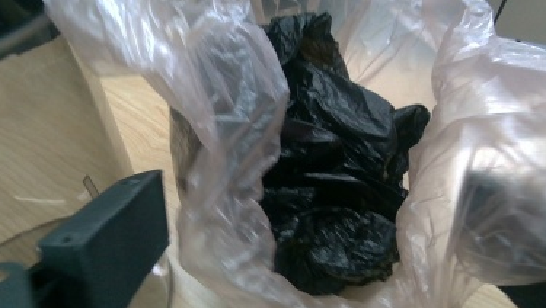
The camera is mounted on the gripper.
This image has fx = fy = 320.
Point (503, 13) has a depth from the camera of 1174 millimeters.
Point (143, 87) has a depth from the camera of 370 millimeters.
Point (8, 205) has a depth from the camera of 245 millimeters.
